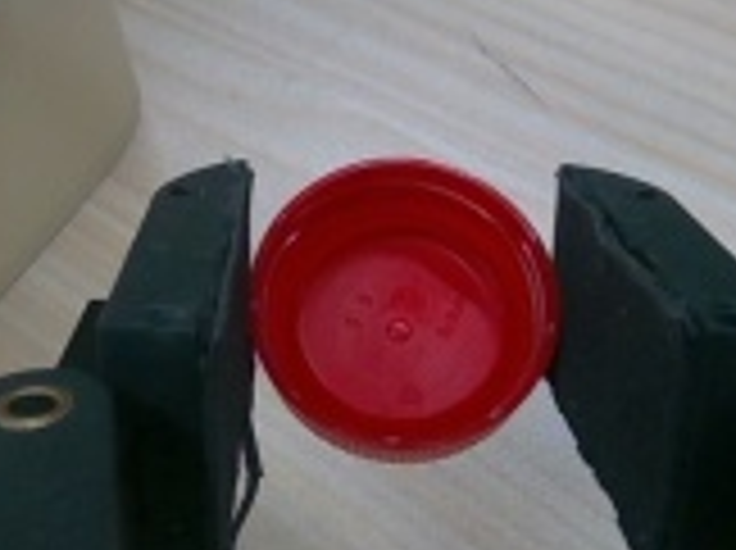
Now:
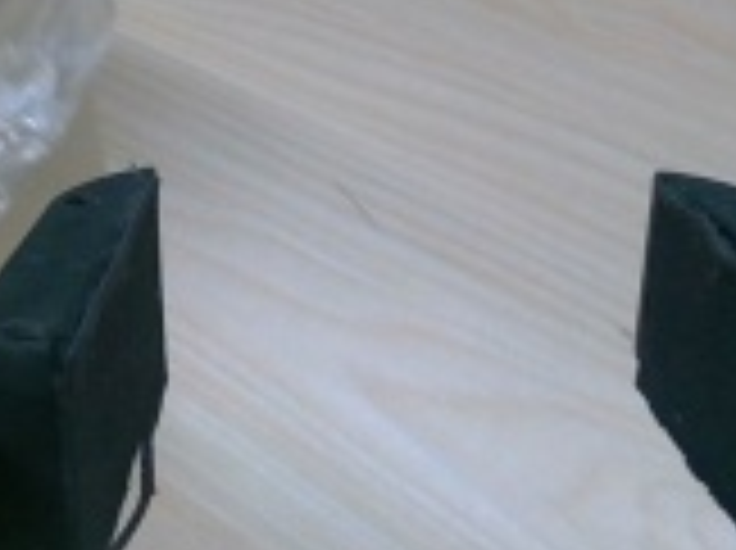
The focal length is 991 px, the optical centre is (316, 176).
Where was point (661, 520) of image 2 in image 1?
out of view
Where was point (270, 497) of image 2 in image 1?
out of view
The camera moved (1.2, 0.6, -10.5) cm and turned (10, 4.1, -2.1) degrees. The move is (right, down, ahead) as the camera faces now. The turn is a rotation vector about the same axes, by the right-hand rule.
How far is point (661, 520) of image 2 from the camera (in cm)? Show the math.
In image 1: out of view, so can't triangulate
Estimated depth ≈ 24.0 cm
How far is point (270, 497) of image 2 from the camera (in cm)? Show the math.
In image 1: out of view, so can't triangulate
Estimated depth ≈ 24.5 cm
